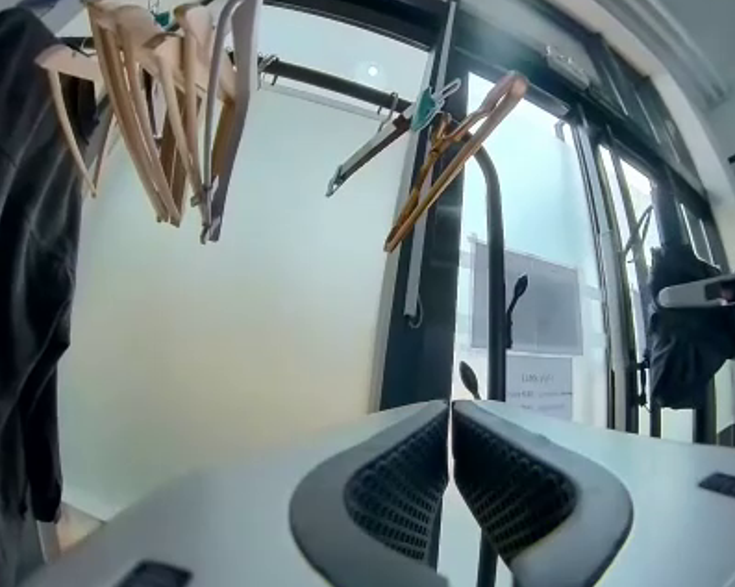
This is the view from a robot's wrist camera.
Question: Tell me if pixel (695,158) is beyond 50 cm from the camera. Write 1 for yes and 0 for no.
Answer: 1

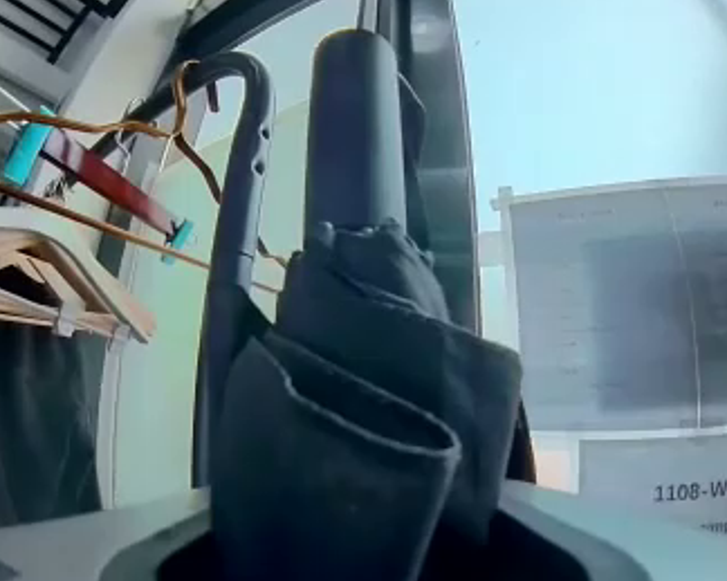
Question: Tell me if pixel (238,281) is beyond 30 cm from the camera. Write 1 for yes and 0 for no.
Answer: 0

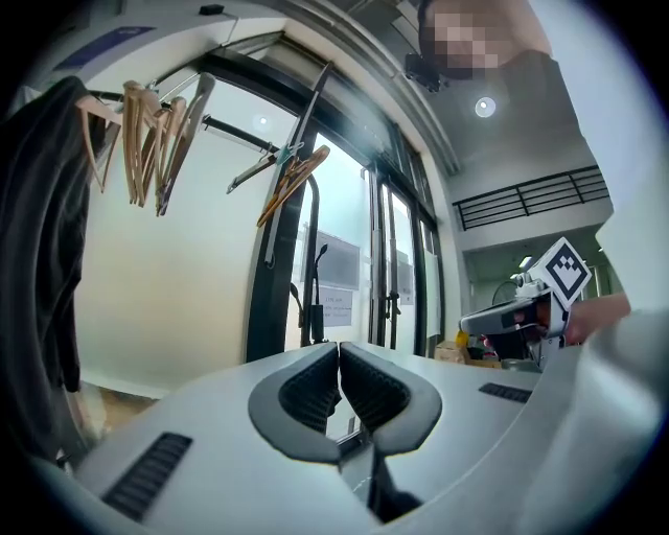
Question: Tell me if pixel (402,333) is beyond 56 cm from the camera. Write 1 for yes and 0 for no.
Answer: 1

